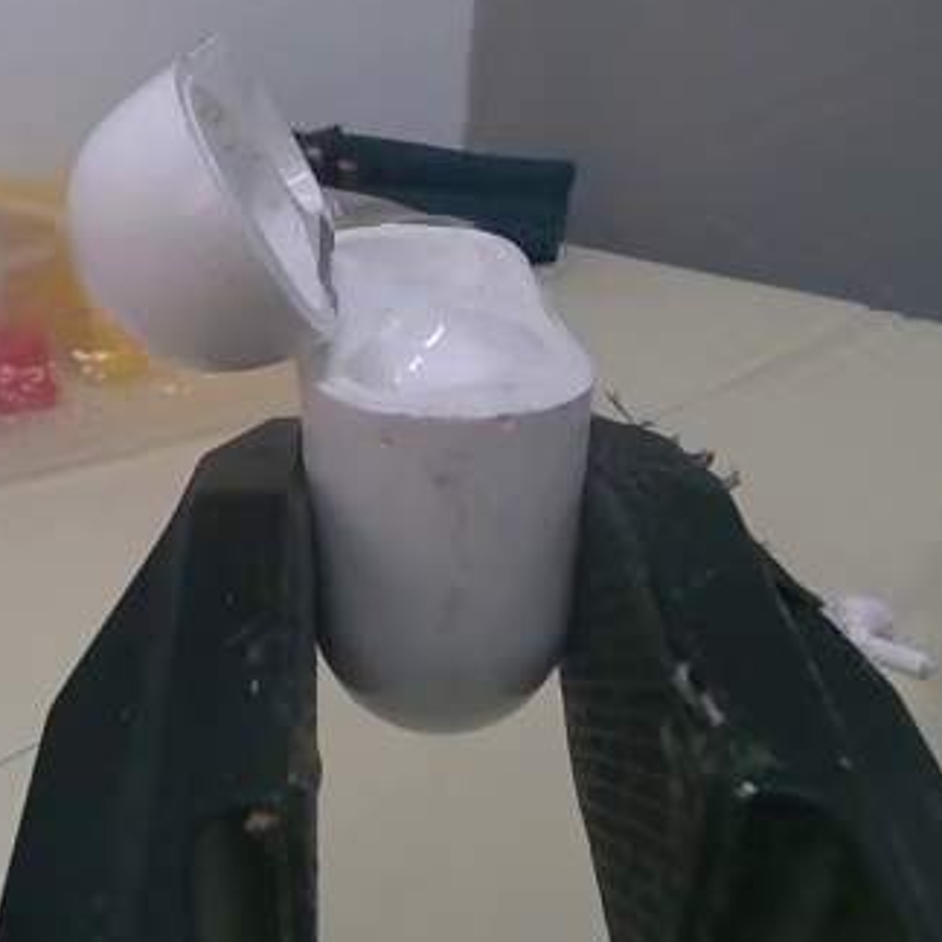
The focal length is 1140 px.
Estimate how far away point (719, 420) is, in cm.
50.6
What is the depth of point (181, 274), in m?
0.073
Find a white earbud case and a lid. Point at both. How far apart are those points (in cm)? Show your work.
White earbud case: pixel (437, 501), depth ≈ 7.4 cm
Lid: pixel (181, 219), depth ≈ 7.2 cm
Difference across the image ≈ 2.5 cm
Depth difference = 7.4 − 7.2 = 0.2 cm
Distance = √(difference across the image² + depth difference²) = √(2.5² + 0.2²) = 2.5 cm
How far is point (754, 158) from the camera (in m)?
0.804
